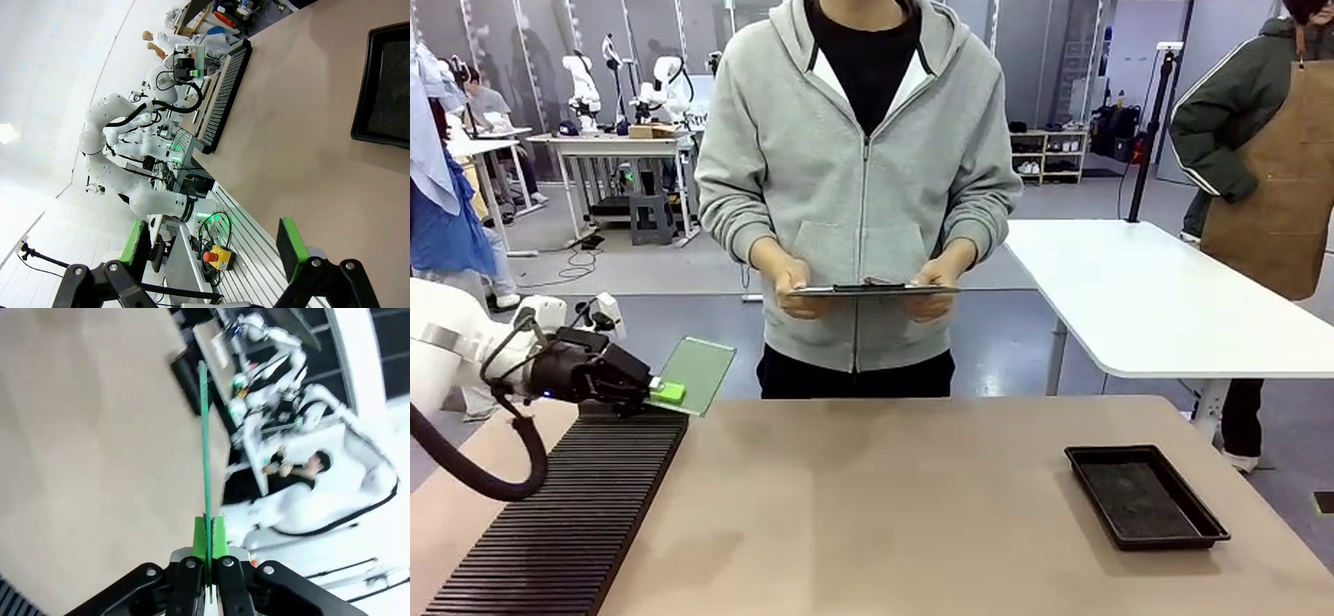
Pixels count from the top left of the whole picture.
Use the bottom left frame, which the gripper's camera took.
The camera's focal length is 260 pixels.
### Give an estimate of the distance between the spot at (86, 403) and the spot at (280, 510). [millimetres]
Somewhere around 768 millimetres.

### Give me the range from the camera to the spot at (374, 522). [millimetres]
It's about 2622 millimetres away.

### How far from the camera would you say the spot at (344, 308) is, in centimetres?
Close to 327.0 centimetres.

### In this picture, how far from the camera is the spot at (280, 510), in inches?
Roughly 35.2 inches.

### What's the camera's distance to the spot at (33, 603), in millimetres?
I'd say 167 millimetres.

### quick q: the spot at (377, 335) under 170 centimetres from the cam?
nope

